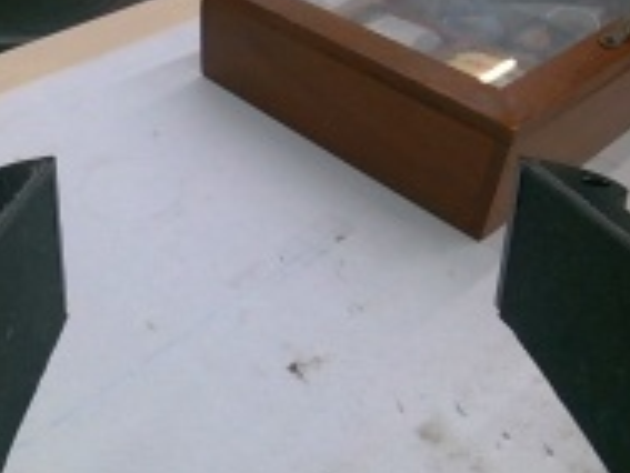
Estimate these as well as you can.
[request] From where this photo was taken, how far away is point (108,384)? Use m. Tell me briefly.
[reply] Looks like 0.25 metres.
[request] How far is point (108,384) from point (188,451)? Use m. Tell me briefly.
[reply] Roughly 0.04 metres in a straight line.
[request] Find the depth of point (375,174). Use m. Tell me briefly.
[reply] 0.36 metres from the camera.
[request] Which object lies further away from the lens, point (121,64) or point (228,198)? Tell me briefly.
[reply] Point (121,64) is more distant.
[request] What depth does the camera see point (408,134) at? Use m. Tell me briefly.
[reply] 0.33 metres.
